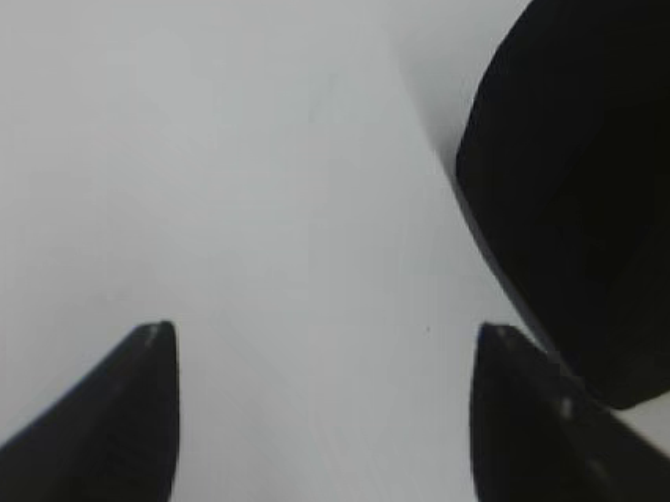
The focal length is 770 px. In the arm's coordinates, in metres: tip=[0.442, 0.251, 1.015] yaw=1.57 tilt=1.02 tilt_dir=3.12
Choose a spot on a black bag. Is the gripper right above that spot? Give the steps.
Black bag: at (655, 137)
Spot straight below the gripper: below the picture
Offset right in the picture ≈ 0.111 m
Offset up in the picture ≈ 0.118 m
Picture right, in the arm's axes = (cos(yaw), sin(yaw)) = (cos(1.57), sin(1.57)) = (0.001, 1.000)
Picture up, in the arm's axes = (-sin(yaw), cos(yaw)) = (-1.000, 0.001)
Move = offset right · picture right + offset up · picture up = 0.111 · (0.001, 1.000) + 0.118 · (-1.000, 0.001) = (-0.118, 0.111) m
Target = tip + move = (0.442, 0.251) + (-0.118, 0.111) = (0.324, 0.362) m
Length of the move = √((-0.118)² + 0.111²) = 0.162 m
Lined up (within 0.02 m)? 0.162 ≥ 0.02, so no
